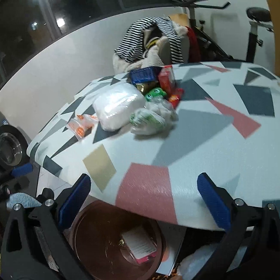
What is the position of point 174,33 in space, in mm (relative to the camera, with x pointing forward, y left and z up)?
(610, -211, 665)

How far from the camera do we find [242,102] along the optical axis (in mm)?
202

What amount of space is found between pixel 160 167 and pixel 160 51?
69.8 centimetres

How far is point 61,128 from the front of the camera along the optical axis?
0.389m

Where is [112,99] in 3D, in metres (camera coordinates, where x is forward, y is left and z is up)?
(0.250, 0.054, 0.079)

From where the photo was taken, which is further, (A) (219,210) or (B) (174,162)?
(B) (174,162)

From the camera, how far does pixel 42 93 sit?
0.952 m

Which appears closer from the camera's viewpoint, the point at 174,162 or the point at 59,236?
the point at 59,236

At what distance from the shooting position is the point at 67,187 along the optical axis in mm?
871

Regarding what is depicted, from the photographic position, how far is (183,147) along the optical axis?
0.182 metres

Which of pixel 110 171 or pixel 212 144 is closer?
pixel 212 144

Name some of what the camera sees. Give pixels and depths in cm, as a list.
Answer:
- soft pack (118, 105): 23.7 cm
- box (140, 245): 37.6 cm
- small packet (83, 126): 28.8 cm
- carton (167, 79): 27.2 cm
- crumpled bag (153, 118): 19.7 cm
- table (219, 151): 15.5 cm

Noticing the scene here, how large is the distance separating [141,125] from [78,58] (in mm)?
1162

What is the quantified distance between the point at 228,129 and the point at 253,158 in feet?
0.216

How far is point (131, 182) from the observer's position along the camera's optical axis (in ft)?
0.562

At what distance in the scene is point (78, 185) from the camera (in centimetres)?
9.0

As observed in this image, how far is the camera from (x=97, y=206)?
0.337 metres

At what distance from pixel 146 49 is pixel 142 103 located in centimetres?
76.6
